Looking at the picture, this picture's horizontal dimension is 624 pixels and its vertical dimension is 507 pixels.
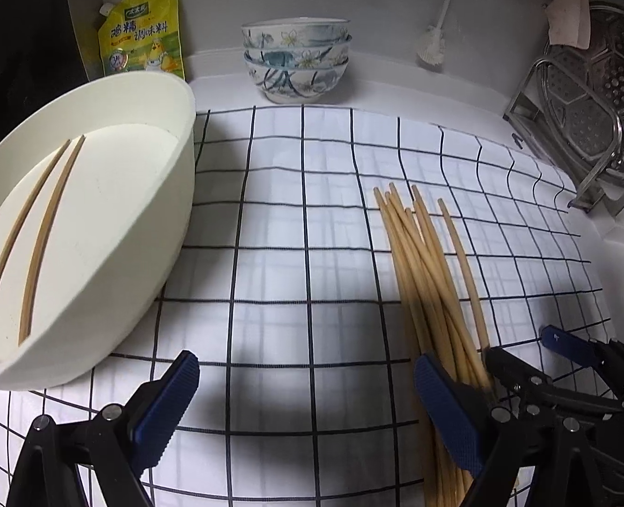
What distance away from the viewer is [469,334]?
6.42 inches

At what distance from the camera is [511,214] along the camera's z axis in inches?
9.60

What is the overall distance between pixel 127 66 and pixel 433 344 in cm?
47.8

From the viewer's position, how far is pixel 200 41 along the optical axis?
0.978ft

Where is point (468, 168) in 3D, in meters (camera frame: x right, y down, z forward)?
(0.165, -0.093, 0.262)

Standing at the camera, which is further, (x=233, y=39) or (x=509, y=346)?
(x=233, y=39)

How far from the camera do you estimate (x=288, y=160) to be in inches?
9.34

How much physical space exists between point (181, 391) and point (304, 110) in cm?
25.3

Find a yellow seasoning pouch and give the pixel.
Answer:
[140,38]

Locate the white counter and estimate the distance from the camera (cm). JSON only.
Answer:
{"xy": [401, 95], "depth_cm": 35.5}

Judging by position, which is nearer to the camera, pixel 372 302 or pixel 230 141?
pixel 372 302

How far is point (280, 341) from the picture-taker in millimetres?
157

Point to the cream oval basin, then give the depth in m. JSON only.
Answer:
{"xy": [158, 224], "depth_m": 0.120}

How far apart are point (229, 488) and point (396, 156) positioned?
0.955ft

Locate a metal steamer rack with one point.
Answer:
[605,103]

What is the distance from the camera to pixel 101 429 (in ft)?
0.17

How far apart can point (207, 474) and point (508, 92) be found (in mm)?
633

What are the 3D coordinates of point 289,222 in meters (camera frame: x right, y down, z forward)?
(-0.016, -0.022, 0.203)

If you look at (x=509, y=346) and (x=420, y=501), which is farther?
(x=509, y=346)

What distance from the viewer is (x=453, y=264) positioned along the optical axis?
0.20 meters

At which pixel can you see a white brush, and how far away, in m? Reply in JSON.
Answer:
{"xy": [431, 48], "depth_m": 0.309}

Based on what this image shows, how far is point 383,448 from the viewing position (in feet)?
0.42
